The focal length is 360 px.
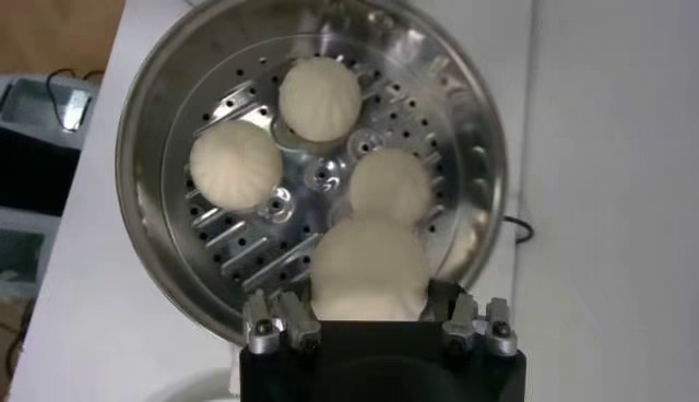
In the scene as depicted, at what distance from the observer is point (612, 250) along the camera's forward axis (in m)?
0.532

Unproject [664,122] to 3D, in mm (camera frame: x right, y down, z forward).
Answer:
(513, -131, 585)

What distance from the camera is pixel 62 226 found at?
1.417 feet

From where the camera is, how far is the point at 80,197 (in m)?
0.440

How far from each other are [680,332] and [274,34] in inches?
27.20

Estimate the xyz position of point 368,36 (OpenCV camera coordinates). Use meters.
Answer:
(0.014, -0.160, 0.343)

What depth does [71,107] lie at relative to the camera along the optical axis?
0.961 meters

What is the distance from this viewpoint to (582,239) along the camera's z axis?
0.525 m

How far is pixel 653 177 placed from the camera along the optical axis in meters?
0.561

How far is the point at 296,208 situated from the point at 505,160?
7.41 inches

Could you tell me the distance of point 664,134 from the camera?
1.906 feet

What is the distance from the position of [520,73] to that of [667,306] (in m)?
0.417

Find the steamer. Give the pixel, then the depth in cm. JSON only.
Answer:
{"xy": [154, 121], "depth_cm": 29.6}

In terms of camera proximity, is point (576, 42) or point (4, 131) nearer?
point (576, 42)

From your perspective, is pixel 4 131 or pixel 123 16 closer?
pixel 123 16

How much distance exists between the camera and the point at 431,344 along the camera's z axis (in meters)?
0.153

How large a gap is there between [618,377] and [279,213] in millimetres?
532

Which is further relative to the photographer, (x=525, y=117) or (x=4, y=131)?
(x=4, y=131)
